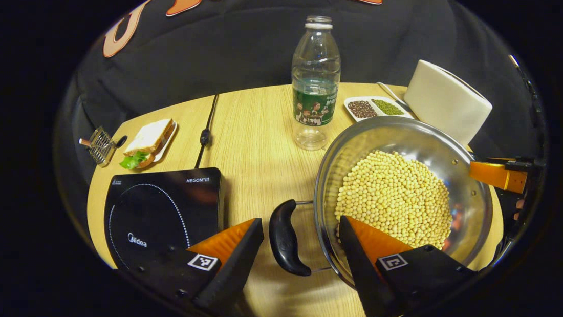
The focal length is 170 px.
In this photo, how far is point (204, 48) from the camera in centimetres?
31.5

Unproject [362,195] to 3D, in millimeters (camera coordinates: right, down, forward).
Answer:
(103, 56, 186)

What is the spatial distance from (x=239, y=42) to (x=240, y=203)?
0.44m

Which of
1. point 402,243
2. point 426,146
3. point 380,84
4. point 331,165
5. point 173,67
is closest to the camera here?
point 402,243

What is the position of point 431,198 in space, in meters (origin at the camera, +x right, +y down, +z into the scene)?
(0.214, 0.072, 0.151)

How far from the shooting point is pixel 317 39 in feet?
0.41

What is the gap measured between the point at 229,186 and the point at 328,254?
0.18 meters

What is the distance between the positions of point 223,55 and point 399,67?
586 millimetres

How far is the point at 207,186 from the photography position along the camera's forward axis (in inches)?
6.96

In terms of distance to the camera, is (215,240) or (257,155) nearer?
(215,240)

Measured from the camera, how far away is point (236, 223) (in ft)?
0.64

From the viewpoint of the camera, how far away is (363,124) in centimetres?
18.2

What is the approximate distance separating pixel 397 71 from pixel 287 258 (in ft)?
2.17

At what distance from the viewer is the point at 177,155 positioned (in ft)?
0.91

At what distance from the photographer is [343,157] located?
0.19 metres

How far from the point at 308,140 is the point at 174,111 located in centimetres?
41.9

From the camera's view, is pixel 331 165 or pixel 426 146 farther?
pixel 426 146

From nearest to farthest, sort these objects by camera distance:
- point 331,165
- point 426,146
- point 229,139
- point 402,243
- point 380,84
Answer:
1. point 402,243
2. point 331,165
3. point 426,146
4. point 229,139
5. point 380,84

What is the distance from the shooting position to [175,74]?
363mm

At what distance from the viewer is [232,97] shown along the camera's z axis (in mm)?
405

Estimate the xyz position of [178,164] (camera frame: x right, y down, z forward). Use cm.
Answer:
(-19.8, 1.5, 26.5)

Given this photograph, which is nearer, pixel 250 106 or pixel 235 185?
pixel 235 185

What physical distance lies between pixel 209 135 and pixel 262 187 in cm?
15.3
